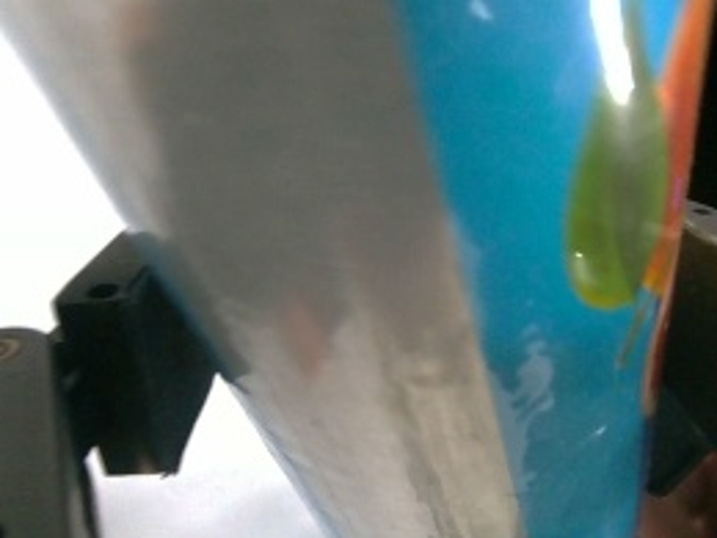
i need the depth for the spot at pixel (42, 368)
Use a full sentence.
Answer:
From where the picture was taken, the spot at pixel (42, 368) is about 2.8 in away.
dist the spot at pixel (191, 368) to the spot at pixel (78, 349)? Use a full sentence.
Answer:
The Euclidean distance from the spot at pixel (191, 368) to the spot at pixel (78, 349) measures 0.7 in.
Find the distance between the spot at pixel (78, 349) and the camera. Use a full sentence.
Answer:
Measured from the camera, the spot at pixel (78, 349) is 3.1 in away.
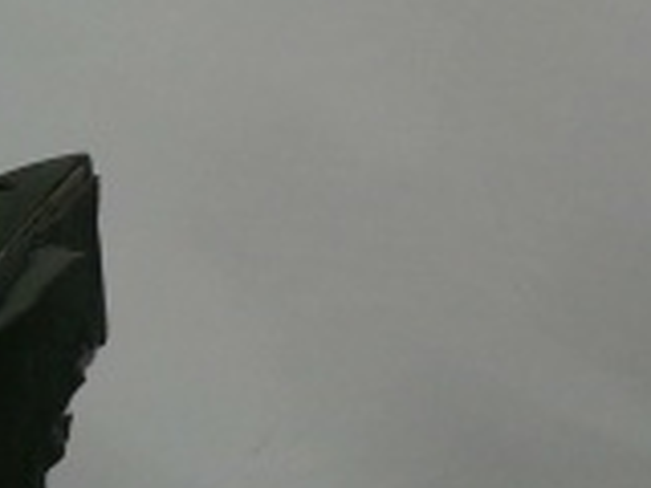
i need the depth for the spot at pixel (547, 34)
Use a full sentence.
Answer:
From where the picture was taken, the spot at pixel (547, 34) is about 7.8 in away.
dist the spot at pixel (107, 237) to the spot at pixel (547, 34)? Use a full sentence.
Answer:
The Euclidean distance from the spot at pixel (107, 237) to the spot at pixel (547, 34) measures 4.3 in.
Find the distance between the spot at pixel (107, 237) and the camera. Use a full sentence.
Answer:
Measured from the camera, the spot at pixel (107, 237) is 8.0 in away.
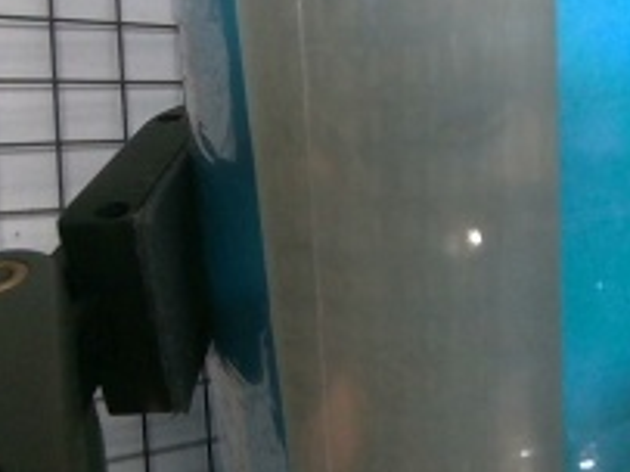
i need the depth for the spot at pixel (190, 209)
Use a full sentence.
Answer:
From where the picture was taken, the spot at pixel (190, 209) is about 3.7 in away.
dist the spot at pixel (125, 333) to the spot at pixel (88, 20)? Use a full sentence.
Answer:
The Euclidean distance from the spot at pixel (125, 333) to the spot at pixel (88, 20) measures 4.5 in.
Find the distance between the spot at pixel (69, 72) and the camera. Use a full sentence.
Answer:
Measured from the camera, the spot at pixel (69, 72) is 6.8 in away.
